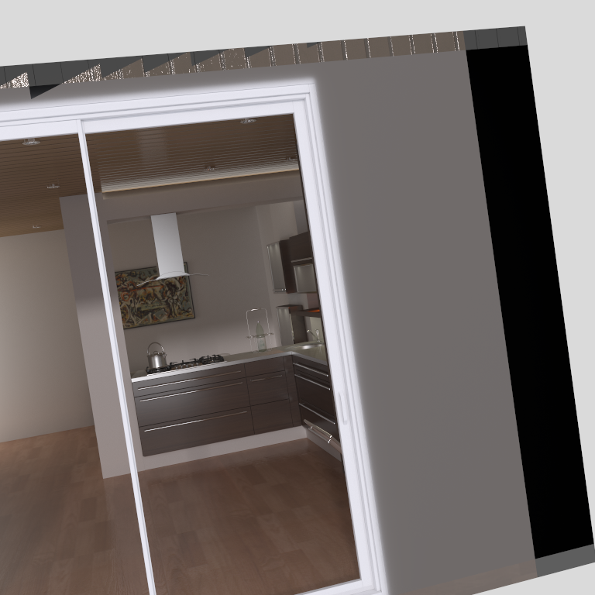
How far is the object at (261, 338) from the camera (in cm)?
718.4
